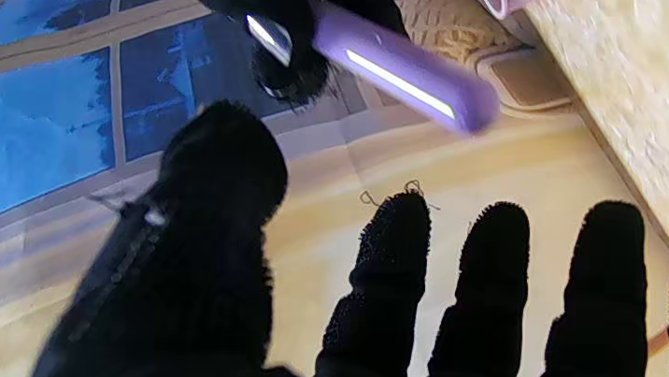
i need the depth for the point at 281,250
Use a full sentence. The distance from the camera to the point at 281,250 is 53.6 cm.
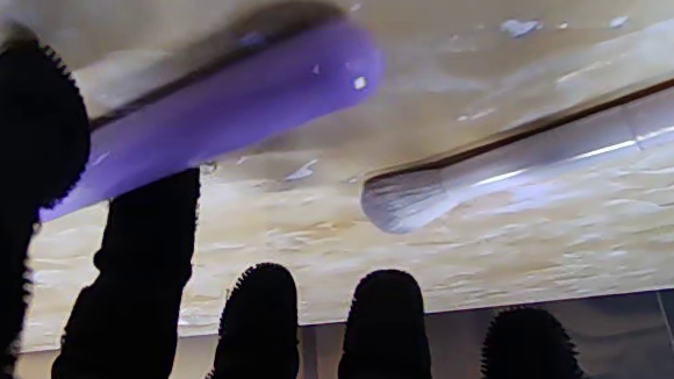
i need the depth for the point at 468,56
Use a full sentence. The distance from the camera to the point at 468,56 is 13.4 cm.
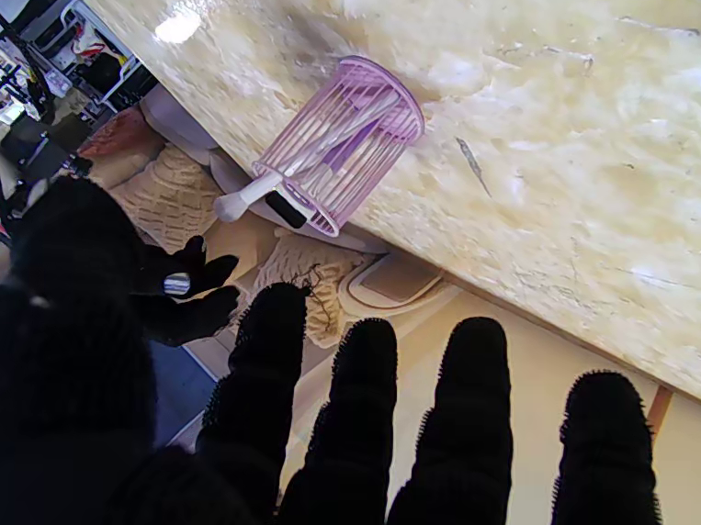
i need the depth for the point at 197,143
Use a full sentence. The distance from the camera to the point at 197,143 is 90.1 cm.
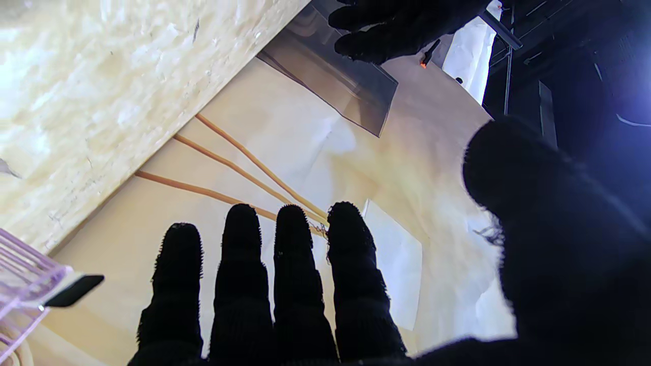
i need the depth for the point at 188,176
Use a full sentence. The distance from the camera to the point at 188,176 is 48.8 cm.
